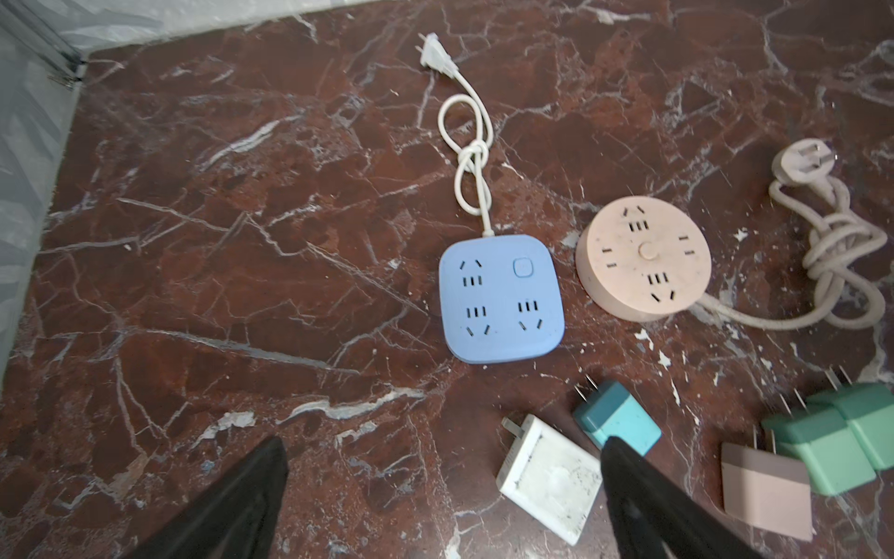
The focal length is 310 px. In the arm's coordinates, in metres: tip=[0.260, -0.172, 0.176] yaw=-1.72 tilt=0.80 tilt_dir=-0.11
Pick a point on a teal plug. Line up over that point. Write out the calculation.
Teal plug: pixel (622, 416)
Where the gripper would land: (449, 419)
Gap right in the image: about 0.128 m
Gap up in the image: about 0.003 m
Image right, in the arm's axes = (cos(yaw), sin(yaw)) = (cos(-1.72), sin(-1.72)) = (-0.149, -0.989)
Image up, in the arm's axes = (-sin(yaw), cos(yaw)) = (0.989, -0.149)
Move = gap right * image right + gap up * image up = 0.128 * (-0.149, -0.989) + 0.003 * (0.989, -0.149) = (-0.016, -0.127) m
Target = tip + move = (0.260, -0.172) + (-0.016, -0.127) = (0.244, -0.299) m
Length of the move = sqrt((-0.016)^2 + (-0.127)^2) = 0.128 m
Lined up before moving (within 0.02 m)? 0.128 >= 0.02, so no
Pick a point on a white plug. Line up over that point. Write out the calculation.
White plug: pixel (541, 476)
Where the gripper would land: (449, 419)
Gap right in the image: about 0.065 m
Gap up in the image: about -0.033 m
Image right, in the arm's axes = (cos(yaw), sin(yaw)) = (cos(-1.72), sin(-1.72)) = (-0.149, -0.989)
Image up, in the arm's axes = (-sin(yaw), cos(yaw)) = (0.989, -0.149)
Move = gap right * image right + gap up * image up = 0.065 * (-0.149, -0.989) + (-0.033) * (0.989, -0.149) = (-0.042, -0.059) m
Target = tip + move = (0.260, -0.172) + (-0.042, -0.059) = (0.218, -0.231) m
Length of the move = sqrt((-0.042)^2 + (-0.059)^2) = 0.072 m
Lined up before moving (within 0.02 m)? 0.072 >= 0.02, so no
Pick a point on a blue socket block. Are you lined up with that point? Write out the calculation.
Blue socket block: pixel (501, 297)
Where the gripper would land: (449, 419)
Gap right in the image: about 0.044 m
Gap up in the image: about 0.089 m
Image right, in the arm's axes = (cos(yaw), sin(yaw)) = (cos(-1.72), sin(-1.72)) = (-0.149, -0.989)
Image up, in the arm's axes = (-sin(yaw), cos(yaw)) = (0.989, -0.149)
Move = gap right * image right + gap up * image up = 0.044 * (-0.149, -0.989) + 0.089 * (0.989, -0.149) = (0.081, -0.057) m
Target = tip + move = (0.260, -0.172) + (0.081, -0.057) = (0.341, -0.229) m
Length of the move = sqrt(0.081^2 + (-0.057)^2) = 0.099 m
Lined up (within 0.02 m)? 0.099 >= 0.02, so no
